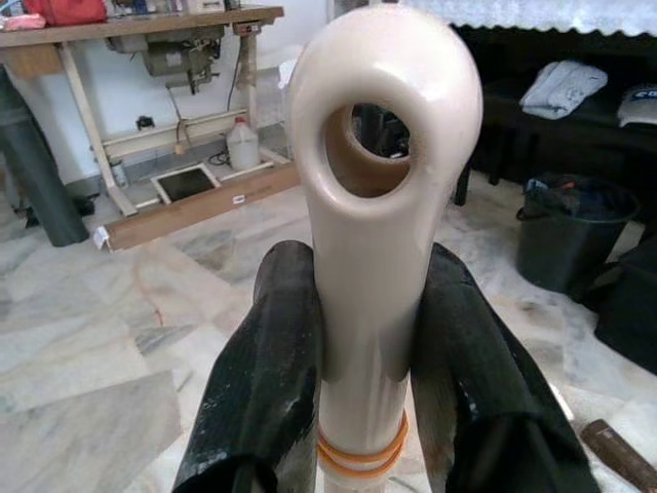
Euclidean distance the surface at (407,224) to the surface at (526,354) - 2.8 centimetres
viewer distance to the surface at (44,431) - 92.7 centimetres
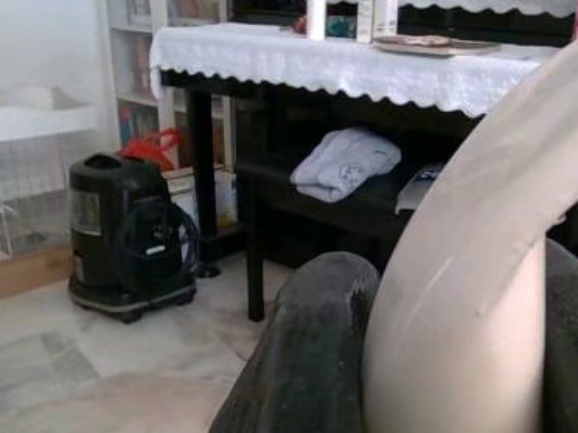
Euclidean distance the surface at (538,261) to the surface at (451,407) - 1.7 centimetres
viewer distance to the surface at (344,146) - 143.1 centimetres
